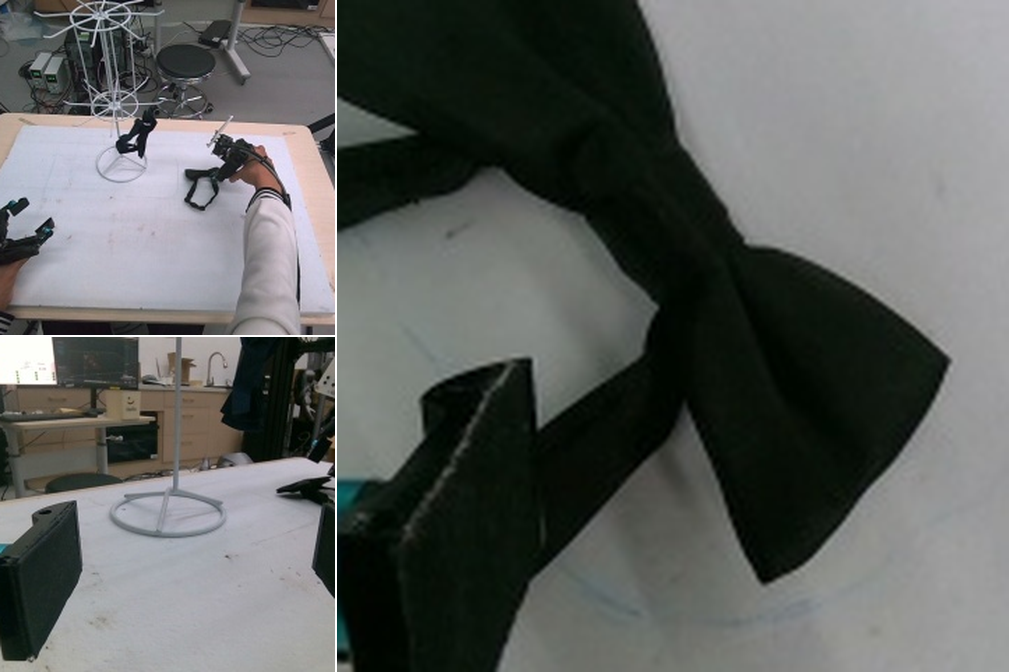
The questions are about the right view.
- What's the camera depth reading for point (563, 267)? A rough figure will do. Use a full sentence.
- The distance between the camera and point (563, 267) comes out to 13 cm.
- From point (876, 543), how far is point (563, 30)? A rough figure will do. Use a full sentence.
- The direct distance between point (876, 543) and point (563, 30) works out to 9 cm.
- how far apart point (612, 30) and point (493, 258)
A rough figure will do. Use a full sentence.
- The direct distance between point (612, 30) and point (493, 258) works out to 4 cm.
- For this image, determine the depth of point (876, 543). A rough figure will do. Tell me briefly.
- Point (876, 543) has a depth from the camera of 14 cm.
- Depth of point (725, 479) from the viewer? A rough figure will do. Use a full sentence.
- The distance between the camera and point (725, 479) comes out to 12 cm.
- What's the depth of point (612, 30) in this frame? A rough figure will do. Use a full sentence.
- From where the picture was taken, point (612, 30) is about 12 cm away.
